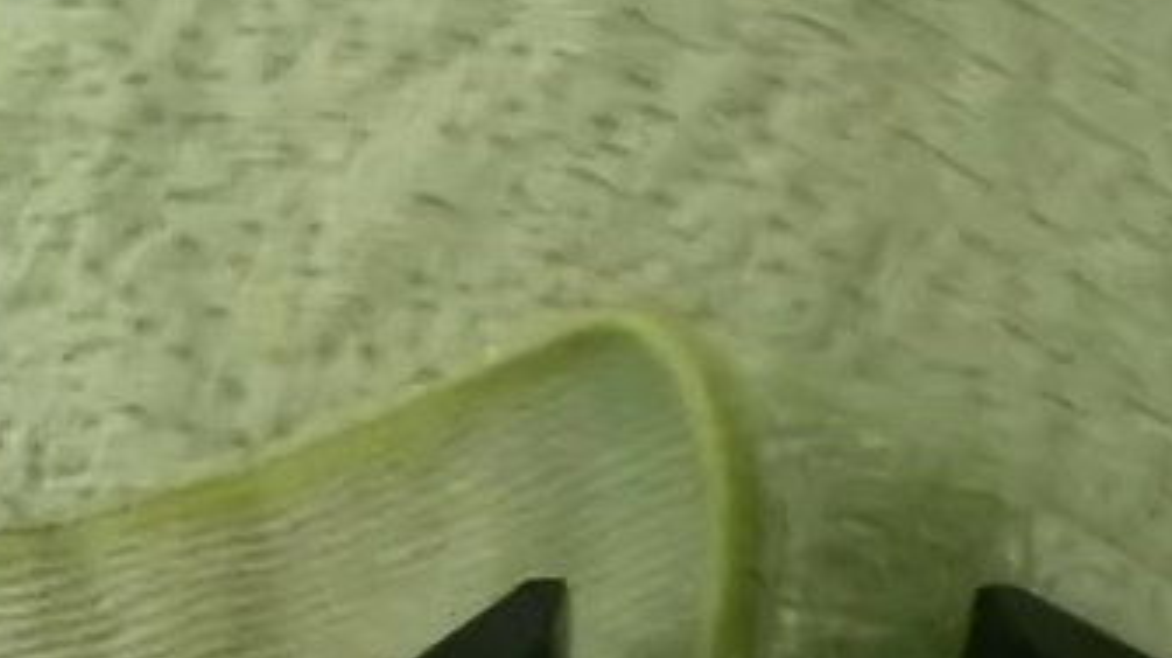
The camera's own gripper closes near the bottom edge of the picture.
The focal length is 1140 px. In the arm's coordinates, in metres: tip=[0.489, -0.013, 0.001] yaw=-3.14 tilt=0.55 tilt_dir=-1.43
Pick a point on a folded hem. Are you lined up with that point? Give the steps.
Folded hem: pixel (722, 610)
Going straight down, the gripper lands at: (791, 644)
Gap right in the image ≈ -0.007 m
Gap up in the image ≈ 0.003 m
Image right, in the arm's axes = (cos(yaw), sin(yaw)) = (cos(-3.14), sin(-3.14)) = (-1.000, -0.002)
Image up, in the arm's axes = (-sin(yaw), cos(yaw)) = (0.002, -1.000)
Move = gap right · image right + gap up · image up = -0.007 · (-1.000, -0.002) + 0.003 · (0.002, -1.000) = (0.007, -0.003) m
New position = tip + move = (0.489, -0.013) + (0.007, -0.003) = (0.496, -0.016) m
Distance to move = √(0.007² + (-0.003)²) = 0.008 m
Lined up (within 0.02 m)? 0.008 < 0.02, so yes
